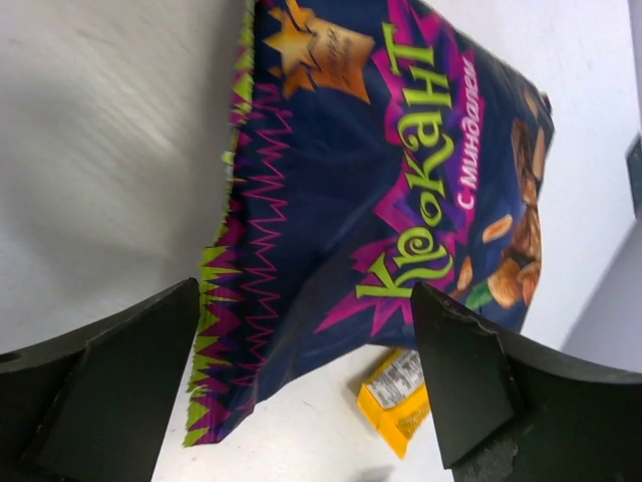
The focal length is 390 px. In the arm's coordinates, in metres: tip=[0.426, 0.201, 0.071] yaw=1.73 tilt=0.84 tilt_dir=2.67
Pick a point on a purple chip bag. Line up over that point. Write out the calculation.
Purple chip bag: at (371, 192)
Spot straight below the gripper: (304, 290)
Error right in the picture: about 0.023 m
Error up in the picture: about 0.037 m
Picture right, in the arm's axes = (cos(yaw), sin(yaw)) = (cos(1.73), sin(1.73)) = (-0.159, 0.987)
Picture up, in the arm's axes = (-sin(yaw), cos(yaw)) = (-0.987, -0.159)
Move = error right * picture right + error up * picture up = 0.023 * (-0.159, 0.987) + 0.037 * (-0.987, -0.159) = (-0.040, 0.017) m
Target = tip + move = (0.426, 0.201) + (-0.040, 0.017) = (0.386, 0.218) m
Length of the move = sqrt((-0.040)^2 + 0.017^2) = 0.043 m
Lined up before the move (within 0.02 m)? 0.043 >= 0.02, so no
